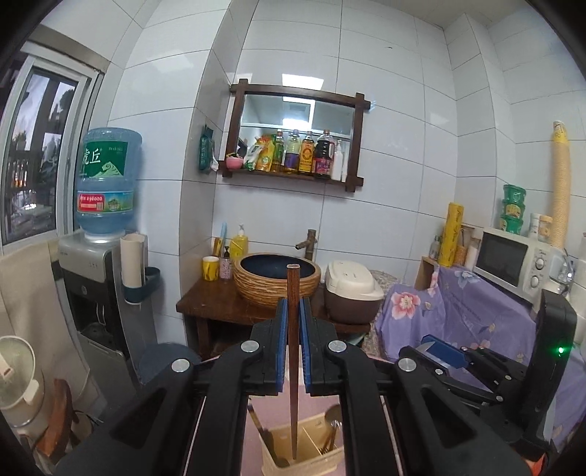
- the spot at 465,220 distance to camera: 107 centimetres
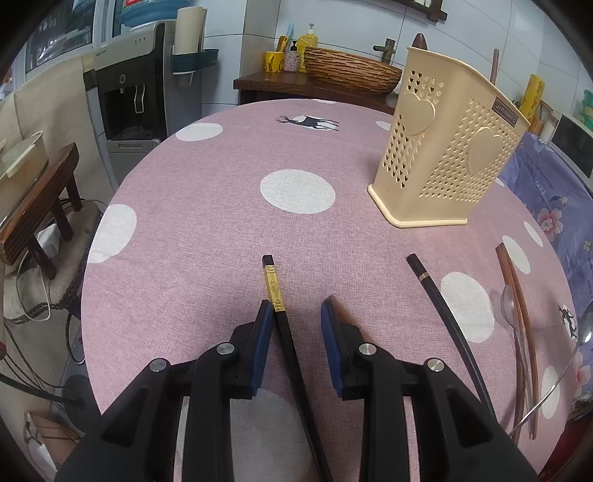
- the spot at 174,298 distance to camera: 13 centimetres
